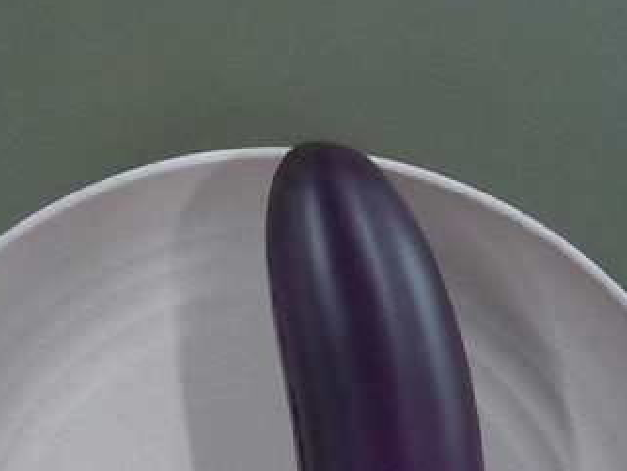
camera range to the spot at pixel [475, 309] = 26.6 cm
estimated depth of the spot at pixel [243, 42] = 29.4 cm
the spot at pixel [249, 92] camera range = 29.1 cm
the spot at pixel [243, 42]–the spot at pixel [157, 307] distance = 9.1 cm
depth at the spot at pixel [211, 387] = 25.9 cm
